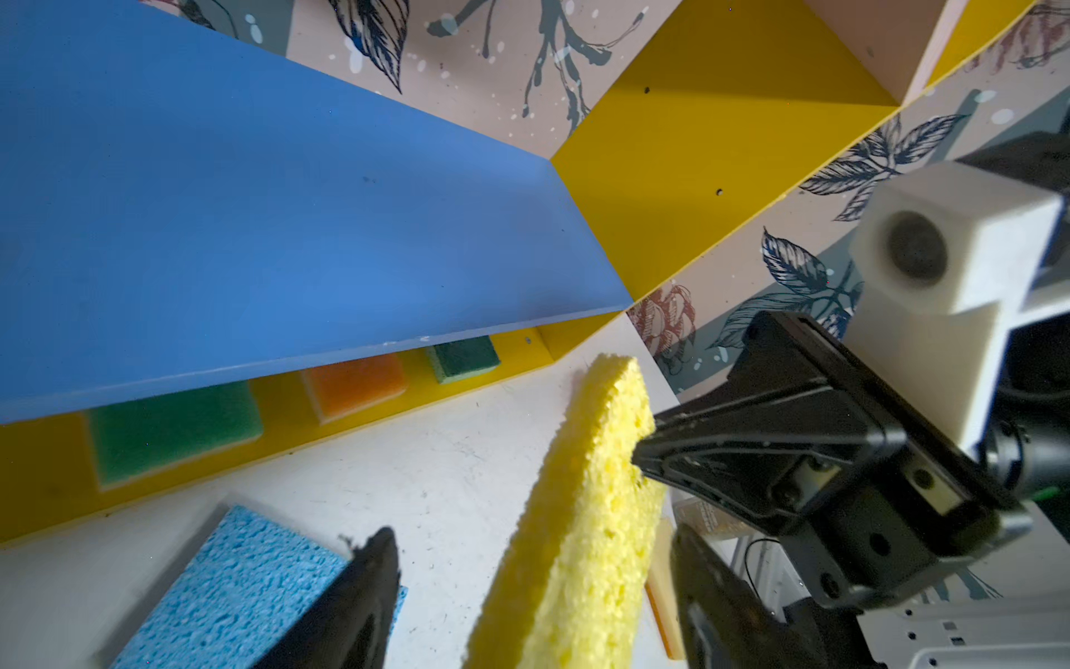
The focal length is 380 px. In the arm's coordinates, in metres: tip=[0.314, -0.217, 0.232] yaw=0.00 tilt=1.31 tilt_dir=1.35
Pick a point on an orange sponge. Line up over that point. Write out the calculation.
Orange sponge: pixel (351, 386)
Going straight down, the gripper lands at: (521, 547)
Error right in the image ≈ -0.024 m
Error up in the image ≈ 0.139 m
Image right, in the arm's axes = (cos(yaw), sin(yaw)) = (cos(0.00), sin(0.00)) = (1.000, 0.000)
Image up, in the arm's axes = (-sin(yaw), cos(yaw)) = (0.000, 1.000)
Move = error right * image right + error up * image up = -0.024 * (1.000, 0.000) + 0.139 * (0.000, 1.000) = (-0.024, 0.139) m
Goal = tip + move = (0.314, -0.217) + (-0.024, 0.139) = (0.290, -0.078) m
Length of the move = sqrt((-0.024)^2 + 0.139^2) = 0.141 m
Lined up to begin with (within 0.02 m)? 0.141 >= 0.02, so no
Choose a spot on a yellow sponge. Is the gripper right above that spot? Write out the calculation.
Yellow sponge: pixel (559, 616)
Going straight down, the gripper lands at: (521, 547)
Error right in the image ≈ 0.010 m
Error up in the image ≈ -0.013 m
Image right, in the arm's axes = (cos(yaw), sin(yaw)) = (cos(0.00), sin(0.00)) = (1.000, 0.000)
Image up, in the arm's axes = (-sin(yaw), cos(yaw)) = (0.000, 1.000)
Move = error right * image right + error up * image up = 0.010 * (1.000, 0.000) + (-0.013) * (0.000, 1.000) = (0.010, -0.013) m
Goal = tip + move = (0.314, -0.217) + (0.010, -0.013) = (0.324, -0.230) m
Length of the move = sqrt(0.010^2 + (-0.013)^2) = 0.016 m
Lined up (within 0.02 m)? 0.016 < 0.02, so yes
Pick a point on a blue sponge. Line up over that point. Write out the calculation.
Blue sponge: pixel (258, 575)
Going straight down, the gripper lands at: (521, 547)
Error right in the image ≈ -0.032 m
Error up in the image ≈ 0.027 m (measured parallel to the ground, though from here the point appears below the landing spot)
Image right, in the arm's axes = (cos(yaw), sin(yaw)) = (cos(0.00), sin(0.00)) = (1.000, 0.000)
Image up, in the arm's axes = (-sin(yaw), cos(yaw)) = (0.000, 1.000)
Move = error right * image right + error up * image up = -0.032 * (1.000, 0.000) + 0.027 * (0.000, 1.000) = (-0.032, 0.027) m
Goal = tip + move = (0.314, -0.217) + (-0.032, 0.027) = (0.282, -0.190) m
Length of the move = sqrt((-0.032)^2 + 0.027^2) = 0.042 m
Lined up to begin with (within 0.02 m)? 0.042 >= 0.02, so no
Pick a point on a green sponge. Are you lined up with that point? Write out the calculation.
Green sponge: pixel (466, 358)
Going straight down, the gripper lands at: (521, 547)
Error right in the image ≈ 0.067 m (measured parallel to the ground, though from here the point appears left of the landing spot)
Error up in the image ≈ 0.210 m
Image right, in the arm's axes = (cos(yaw), sin(yaw)) = (cos(0.00), sin(0.00)) = (1.000, 0.000)
Image up, in the arm's axes = (-sin(yaw), cos(yaw)) = (0.000, 1.000)
Move = error right * image right + error up * image up = 0.067 * (1.000, 0.000) + 0.210 * (0.000, 1.000) = (0.067, 0.210) m
Goal = tip + move = (0.314, -0.217) + (0.067, 0.210) = (0.381, -0.007) m
Length of the move = sqrt(0.067^2 + 0.210^2) = 0.220 m
Lined up (within 0.02 m)? 0.220 >= 0.02, so no
